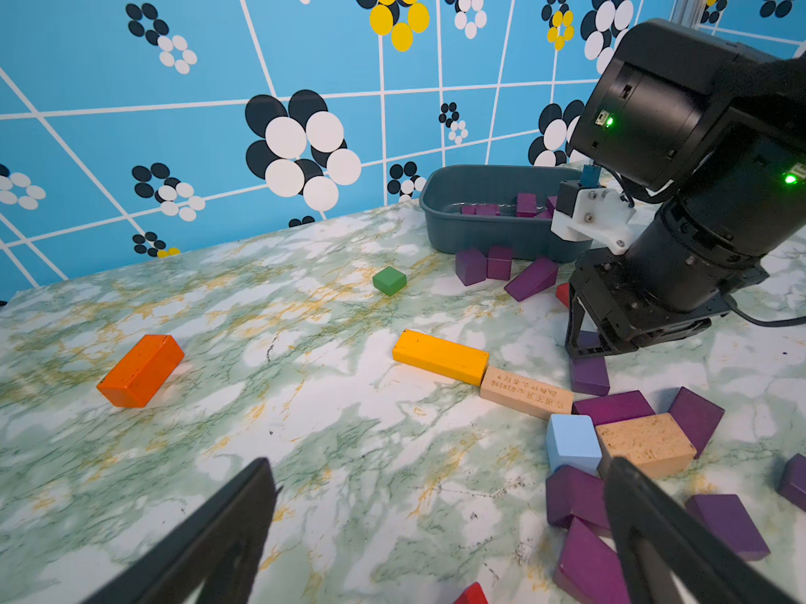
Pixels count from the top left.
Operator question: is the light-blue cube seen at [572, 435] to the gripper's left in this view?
no
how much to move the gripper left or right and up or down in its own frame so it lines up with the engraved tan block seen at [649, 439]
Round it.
16 centimeters to the right; 12 centimeters down
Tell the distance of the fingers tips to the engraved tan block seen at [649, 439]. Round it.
22 centimeters
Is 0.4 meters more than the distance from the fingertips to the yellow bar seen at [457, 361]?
yes
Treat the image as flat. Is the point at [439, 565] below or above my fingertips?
below
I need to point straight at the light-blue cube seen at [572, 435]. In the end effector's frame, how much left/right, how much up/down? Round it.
10 centimeters to the right; 12 centimeters down
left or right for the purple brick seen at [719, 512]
right
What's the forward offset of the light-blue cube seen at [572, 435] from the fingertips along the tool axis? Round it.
11 centimeters
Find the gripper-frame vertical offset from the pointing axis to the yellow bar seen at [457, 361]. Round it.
12 centimeters down
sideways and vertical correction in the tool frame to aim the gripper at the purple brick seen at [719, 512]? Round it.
19 centimeters to the right; 14 centimeters down
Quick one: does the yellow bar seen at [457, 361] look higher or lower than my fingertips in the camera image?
higher
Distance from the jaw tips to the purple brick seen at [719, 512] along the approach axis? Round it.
7 centimeters
